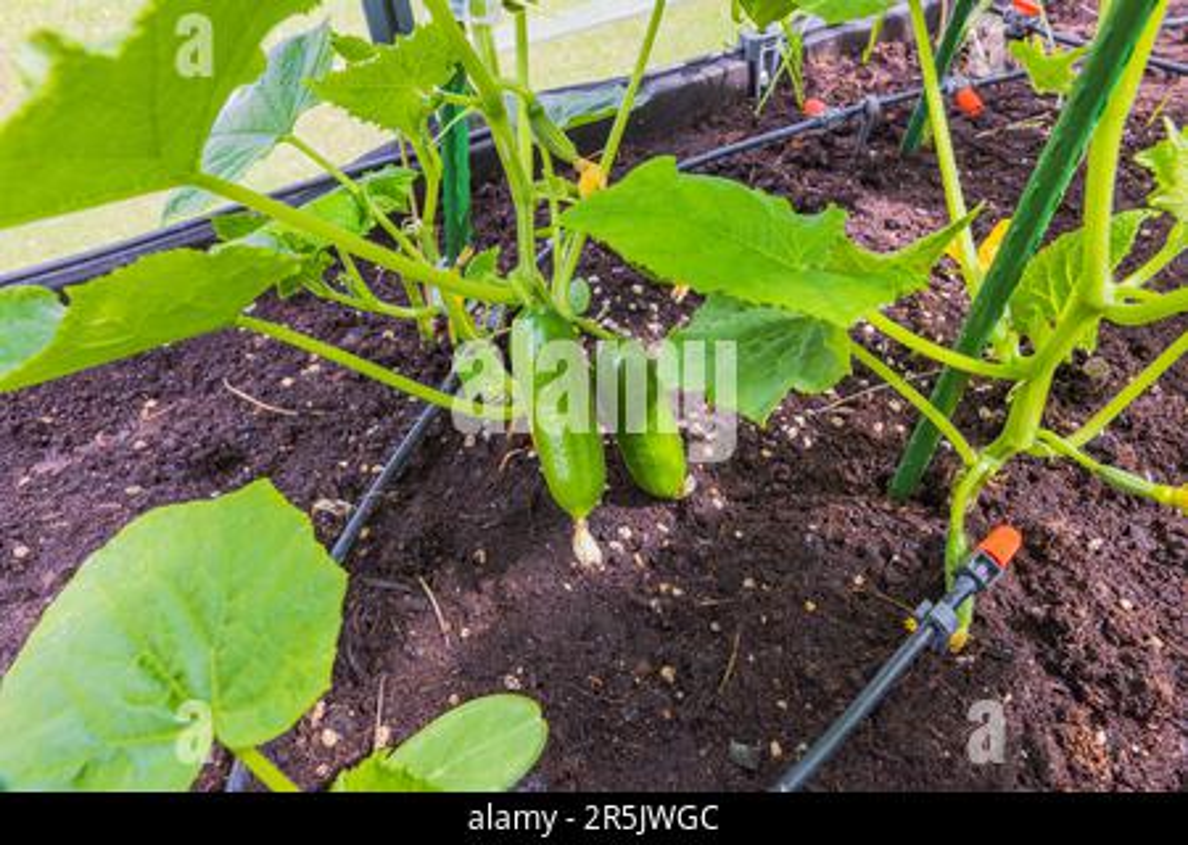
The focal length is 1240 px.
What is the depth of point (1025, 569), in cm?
66.1
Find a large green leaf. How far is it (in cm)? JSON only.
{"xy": [748, 244], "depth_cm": 50.8}
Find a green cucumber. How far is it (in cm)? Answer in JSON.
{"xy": [550, 423], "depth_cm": 62.5}
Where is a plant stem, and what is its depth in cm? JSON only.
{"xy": [355, 241], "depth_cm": 51.7}
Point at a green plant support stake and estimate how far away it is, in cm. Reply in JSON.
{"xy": [455, 172], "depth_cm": 81.4}
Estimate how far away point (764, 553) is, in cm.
67.0
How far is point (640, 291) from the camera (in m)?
0.84
